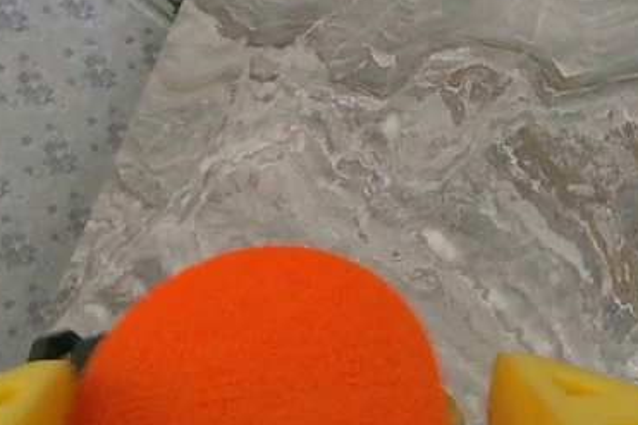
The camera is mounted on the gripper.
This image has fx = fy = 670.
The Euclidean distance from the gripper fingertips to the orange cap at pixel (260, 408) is 0.5in.
